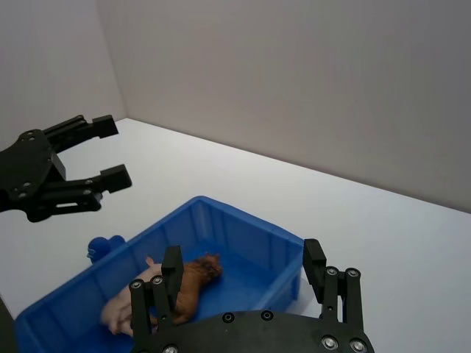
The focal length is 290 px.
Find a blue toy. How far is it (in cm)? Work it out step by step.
Location: (104, 246)
Opposite edges: (87, 255), (117, 235)
Apparent size = √((117 - 87)² + (255 - 235)²) = 36 px
Physical size ≈ 4.7 cm
Depth = focal length × physical size / apparent size = 290 × 4.7 / 36 = 37.9 cm
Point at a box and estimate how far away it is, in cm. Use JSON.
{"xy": [235, 221], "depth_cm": 36.6}
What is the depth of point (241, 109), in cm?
62.8
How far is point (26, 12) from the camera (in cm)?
66.2
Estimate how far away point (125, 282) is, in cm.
33.6
